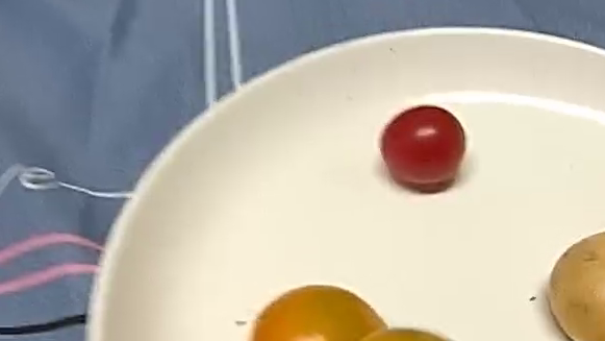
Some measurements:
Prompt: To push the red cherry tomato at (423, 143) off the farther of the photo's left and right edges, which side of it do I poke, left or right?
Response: Right.

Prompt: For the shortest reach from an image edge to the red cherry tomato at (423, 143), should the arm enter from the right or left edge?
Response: Right.

